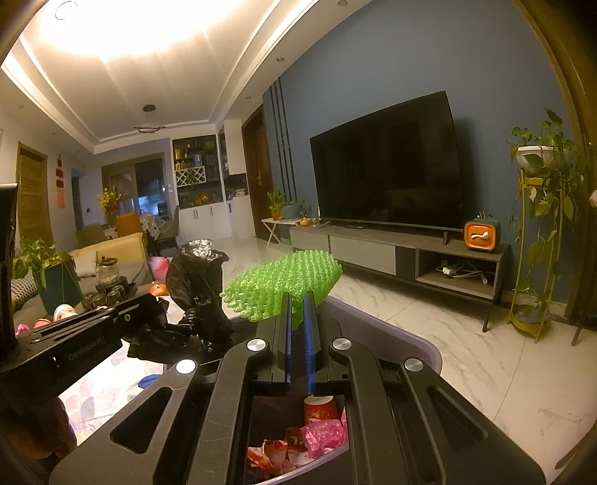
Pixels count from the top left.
**Pick the nearer of point [465, 316] and point [144, 271].**
point [465, 316]

**Which sits in front relative to the camera, point [163, 142] or point [475, 120]?**
point [475, 120]

**How far away does point [403, 237] sit from the point where this was shot (feet)? Round it. Leave out the unit.**
5

**Estimate depth: point [159, 146]. (Unit: feet) Round it. Leave out the unit.**
13

**Estimate the true distance between point [159, 146] and point [465, 316]. (Unit: feet) Round it. Leave out the unit.**
18

